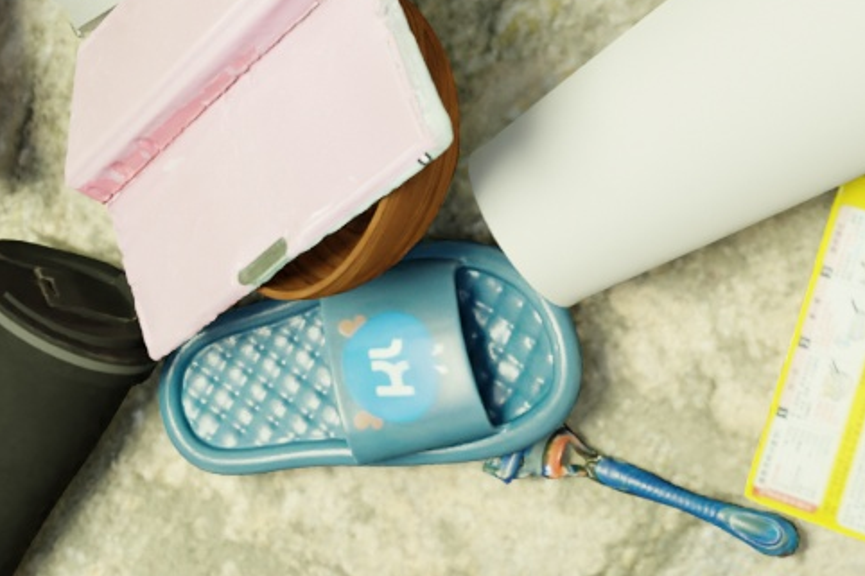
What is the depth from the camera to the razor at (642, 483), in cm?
74.8
